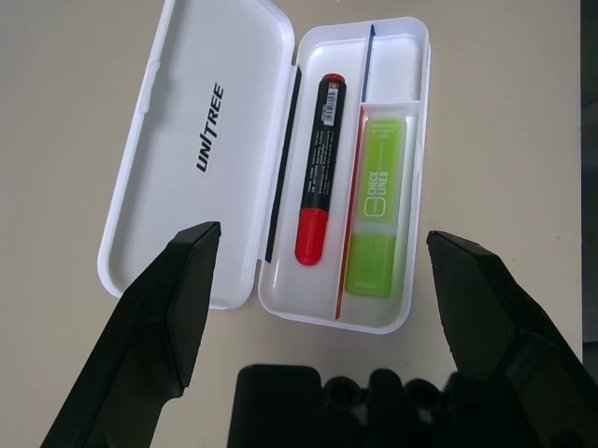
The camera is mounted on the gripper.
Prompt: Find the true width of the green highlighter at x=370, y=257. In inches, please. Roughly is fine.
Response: Approximately 1 in

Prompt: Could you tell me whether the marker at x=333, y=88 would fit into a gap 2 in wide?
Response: Yes

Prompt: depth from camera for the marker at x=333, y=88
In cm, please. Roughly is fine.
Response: Approximately 23 cm

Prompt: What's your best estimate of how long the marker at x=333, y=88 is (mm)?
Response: Approximately 123 mm

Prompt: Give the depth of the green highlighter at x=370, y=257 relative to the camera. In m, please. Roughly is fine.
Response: Approximately 0.20 m

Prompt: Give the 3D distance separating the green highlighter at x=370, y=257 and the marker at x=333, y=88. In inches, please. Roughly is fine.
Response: Approximately 4 in

